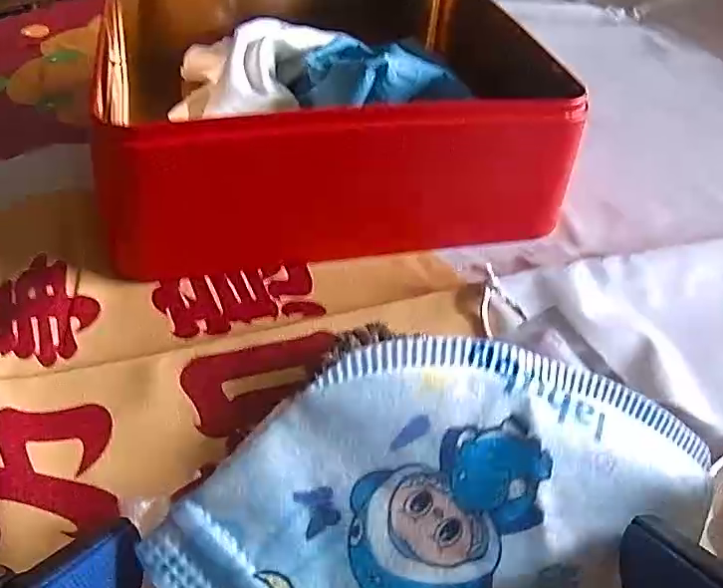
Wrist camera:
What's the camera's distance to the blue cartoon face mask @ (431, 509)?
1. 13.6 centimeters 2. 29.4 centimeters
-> 1. 13.6 centimeters
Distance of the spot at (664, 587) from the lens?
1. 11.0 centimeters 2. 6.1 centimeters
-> 1. 11.0 centimeters
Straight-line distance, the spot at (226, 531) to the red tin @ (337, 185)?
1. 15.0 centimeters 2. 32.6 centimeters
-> 1. 15.0 centimeters
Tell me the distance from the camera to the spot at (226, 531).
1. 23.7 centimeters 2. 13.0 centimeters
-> 2. 13.0 centimeters
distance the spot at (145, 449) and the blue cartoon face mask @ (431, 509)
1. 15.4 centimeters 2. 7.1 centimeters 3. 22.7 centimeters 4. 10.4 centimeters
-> 4. 10.4 centimeters
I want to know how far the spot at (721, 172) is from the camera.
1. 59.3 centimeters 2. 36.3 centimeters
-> 2. 36.3 centimeters
